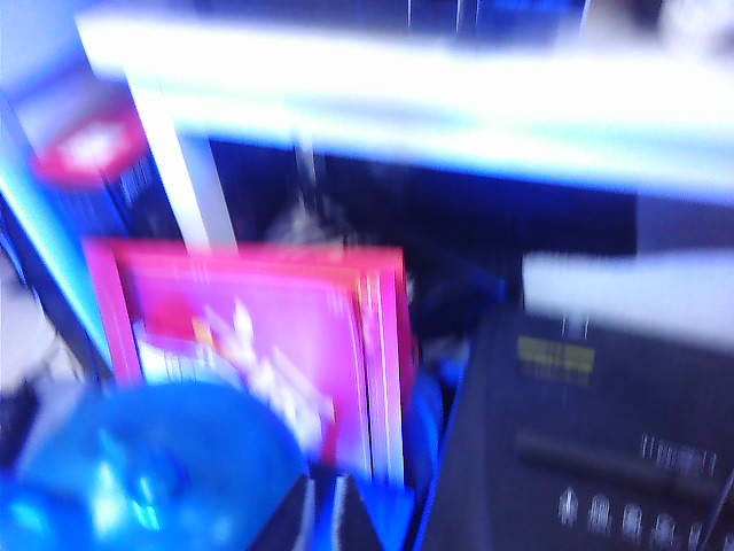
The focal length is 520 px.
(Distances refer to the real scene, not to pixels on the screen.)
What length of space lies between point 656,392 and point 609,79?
0.905 feet

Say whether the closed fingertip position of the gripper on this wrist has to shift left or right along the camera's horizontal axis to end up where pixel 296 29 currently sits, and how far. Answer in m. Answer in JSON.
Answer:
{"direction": "left", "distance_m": 0.057}

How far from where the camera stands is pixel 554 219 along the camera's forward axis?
0.532m

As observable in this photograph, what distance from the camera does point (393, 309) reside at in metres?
0.469

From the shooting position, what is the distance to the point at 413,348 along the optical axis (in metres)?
0.544

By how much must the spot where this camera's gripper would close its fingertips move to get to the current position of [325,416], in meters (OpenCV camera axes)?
(-0.044, 0.117, 0.471)

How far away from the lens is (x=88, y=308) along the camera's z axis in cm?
64.2

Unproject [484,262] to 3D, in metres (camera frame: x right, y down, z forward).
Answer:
(0.124, -0.013, 0.584)

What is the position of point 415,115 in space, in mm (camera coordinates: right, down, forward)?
(36, -134, 441)

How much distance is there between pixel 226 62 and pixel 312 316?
0.787 feet

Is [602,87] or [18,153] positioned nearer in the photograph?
[602,87]

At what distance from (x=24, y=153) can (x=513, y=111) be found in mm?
488

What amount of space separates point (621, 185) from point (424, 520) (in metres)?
0.325

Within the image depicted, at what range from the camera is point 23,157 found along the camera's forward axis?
539mm

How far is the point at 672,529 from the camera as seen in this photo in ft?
1.258

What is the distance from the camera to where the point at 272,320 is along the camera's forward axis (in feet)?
1.703

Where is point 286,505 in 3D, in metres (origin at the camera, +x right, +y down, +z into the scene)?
(-0.014, 0.037, 0.085)

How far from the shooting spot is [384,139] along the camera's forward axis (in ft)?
1.550

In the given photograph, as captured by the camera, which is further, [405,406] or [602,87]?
[405,406]

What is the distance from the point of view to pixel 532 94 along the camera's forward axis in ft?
1.291

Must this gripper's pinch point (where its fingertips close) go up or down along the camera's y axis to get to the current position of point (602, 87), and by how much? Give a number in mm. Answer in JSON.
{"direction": "up", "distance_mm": 171}

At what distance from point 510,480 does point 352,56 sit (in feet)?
1.181

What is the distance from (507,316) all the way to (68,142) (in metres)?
0.516

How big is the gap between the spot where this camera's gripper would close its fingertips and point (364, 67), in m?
0.383
